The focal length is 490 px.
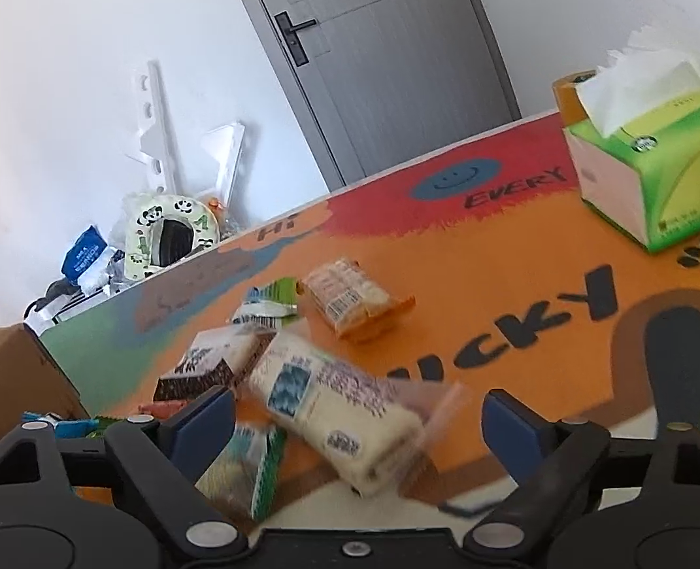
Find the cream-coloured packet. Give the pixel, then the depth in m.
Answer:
[335,415], 0.200 m

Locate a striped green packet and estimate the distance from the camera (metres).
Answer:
(248,465), 0.207 metres

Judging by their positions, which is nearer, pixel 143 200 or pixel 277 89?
pixel 143 200

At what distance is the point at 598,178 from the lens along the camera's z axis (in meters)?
0.270

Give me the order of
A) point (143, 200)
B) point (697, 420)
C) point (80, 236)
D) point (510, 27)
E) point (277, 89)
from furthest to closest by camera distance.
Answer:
point (80, 236), point (277, 89), point (143, 200), point (510, 27), point (697, 420)

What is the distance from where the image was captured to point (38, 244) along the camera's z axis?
6.659 ft

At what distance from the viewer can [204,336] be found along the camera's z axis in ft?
1.041

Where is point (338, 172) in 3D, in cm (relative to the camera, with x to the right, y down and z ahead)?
(-4.6, -45.6, 196.0)

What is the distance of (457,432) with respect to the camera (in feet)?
0.664

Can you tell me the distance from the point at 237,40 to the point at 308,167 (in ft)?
1.946

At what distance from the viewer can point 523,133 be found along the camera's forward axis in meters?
0.509

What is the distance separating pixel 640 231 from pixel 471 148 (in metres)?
0.317

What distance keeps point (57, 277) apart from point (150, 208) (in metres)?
0.905

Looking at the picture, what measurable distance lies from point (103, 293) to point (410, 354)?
2.003m

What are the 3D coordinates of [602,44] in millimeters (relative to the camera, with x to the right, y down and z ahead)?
(615, -582, 973)

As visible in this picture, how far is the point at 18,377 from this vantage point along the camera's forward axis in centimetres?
27.6

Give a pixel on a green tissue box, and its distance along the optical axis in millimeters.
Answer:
(682,167), 212 millimeters

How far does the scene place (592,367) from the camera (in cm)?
19.7

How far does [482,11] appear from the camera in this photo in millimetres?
1669

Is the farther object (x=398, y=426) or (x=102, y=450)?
(x=398, y=426)
